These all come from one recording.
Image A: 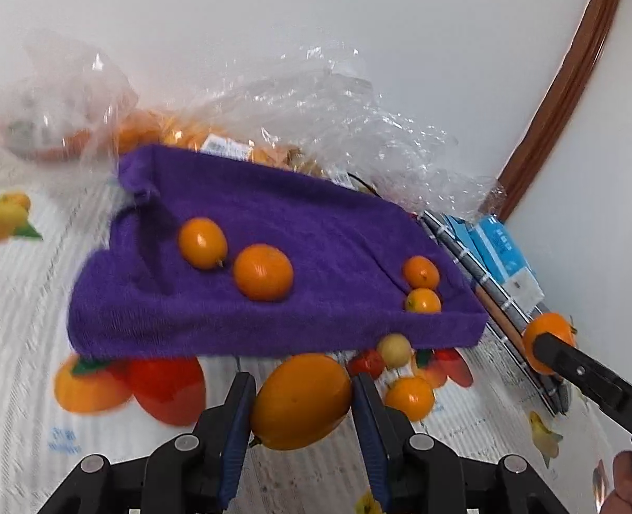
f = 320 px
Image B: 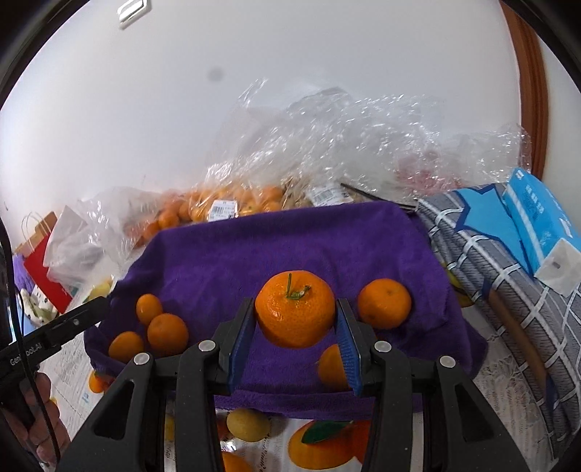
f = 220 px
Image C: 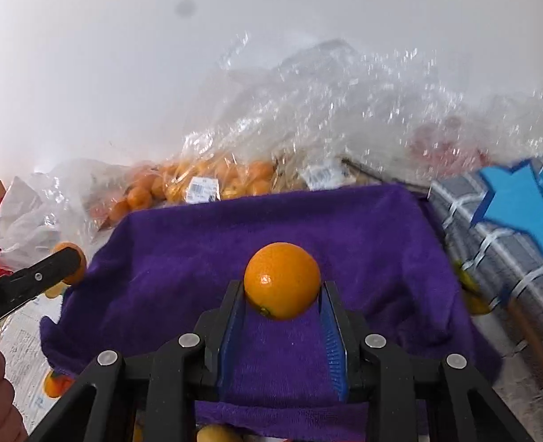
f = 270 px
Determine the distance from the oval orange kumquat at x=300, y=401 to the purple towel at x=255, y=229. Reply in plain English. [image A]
Close to 0.206 metres.
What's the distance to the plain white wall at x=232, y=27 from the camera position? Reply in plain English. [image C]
The camera is 0.309 metres from the plain white wall at x=232, y=27.
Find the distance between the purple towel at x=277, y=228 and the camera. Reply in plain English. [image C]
Looks like 0.282 metres.
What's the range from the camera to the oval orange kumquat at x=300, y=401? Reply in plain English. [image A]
Maybe 0.098 metres.
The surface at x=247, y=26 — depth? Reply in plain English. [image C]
Around 0.306 metres.
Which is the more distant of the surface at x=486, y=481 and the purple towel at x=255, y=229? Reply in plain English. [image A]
The farther one is the purple towel at x=255, y=229.
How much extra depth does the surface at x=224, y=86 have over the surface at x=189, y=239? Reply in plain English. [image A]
About 0.187 metres.
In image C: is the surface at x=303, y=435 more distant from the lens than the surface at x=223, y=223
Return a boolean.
false
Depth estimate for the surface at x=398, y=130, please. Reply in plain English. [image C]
Maybe 0.304 metres.
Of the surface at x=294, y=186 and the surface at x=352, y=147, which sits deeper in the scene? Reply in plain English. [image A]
The surface at x=352, y=147, by depth.
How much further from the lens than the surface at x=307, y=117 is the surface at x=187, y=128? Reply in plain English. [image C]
Roughly 0.073 metres.
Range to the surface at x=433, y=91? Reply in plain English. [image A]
About 0.505 metres from the camera.
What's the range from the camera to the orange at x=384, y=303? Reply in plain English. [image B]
Depth: 0.149 metres.
